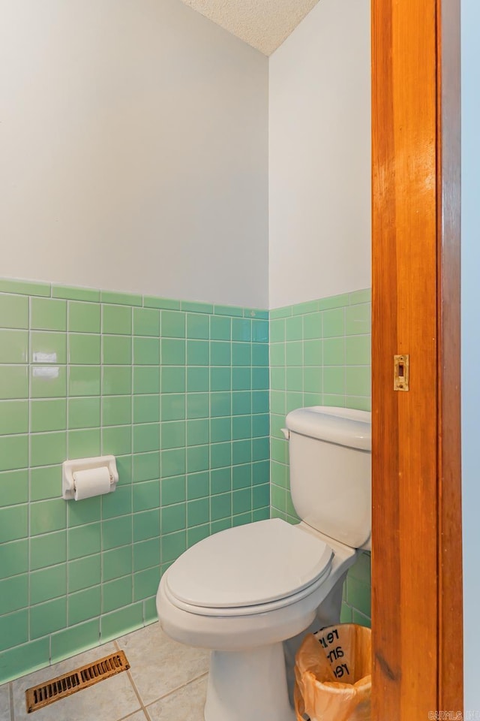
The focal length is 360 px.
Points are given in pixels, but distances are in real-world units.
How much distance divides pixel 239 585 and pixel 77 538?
2.09ft

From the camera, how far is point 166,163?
55.2 inches

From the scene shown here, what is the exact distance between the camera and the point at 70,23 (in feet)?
3.94

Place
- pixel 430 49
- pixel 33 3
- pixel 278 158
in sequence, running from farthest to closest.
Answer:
pixel 278 158 > pixel 33 3 > pixel 430 49

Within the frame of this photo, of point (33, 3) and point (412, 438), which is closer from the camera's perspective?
point (412, 438)

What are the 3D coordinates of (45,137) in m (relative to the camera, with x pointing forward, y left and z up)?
(1.17, 0.63, 0.72)

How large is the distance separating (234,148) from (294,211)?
1.28 feet

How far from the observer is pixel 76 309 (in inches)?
47.5

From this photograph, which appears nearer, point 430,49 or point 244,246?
point 430,49

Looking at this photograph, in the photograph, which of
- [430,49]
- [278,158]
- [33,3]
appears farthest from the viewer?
[278,158]

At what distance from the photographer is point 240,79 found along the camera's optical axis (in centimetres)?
159

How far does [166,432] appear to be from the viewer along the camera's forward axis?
1.38 meters

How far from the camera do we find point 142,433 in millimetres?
1329

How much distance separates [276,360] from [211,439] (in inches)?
18.0

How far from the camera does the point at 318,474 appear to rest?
45.1 inches

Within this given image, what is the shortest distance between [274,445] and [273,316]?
0.59m

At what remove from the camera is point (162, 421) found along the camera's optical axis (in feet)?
4.51

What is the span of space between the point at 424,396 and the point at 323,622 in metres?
0.92

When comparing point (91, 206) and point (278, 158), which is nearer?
point (91, 206)

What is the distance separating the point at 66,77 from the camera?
120 centimetres

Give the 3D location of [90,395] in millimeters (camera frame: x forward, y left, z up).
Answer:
(1228, 509, -119)

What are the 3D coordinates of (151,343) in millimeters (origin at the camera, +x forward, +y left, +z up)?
(1354, 334, 63)

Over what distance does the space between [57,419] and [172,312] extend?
0.55 m
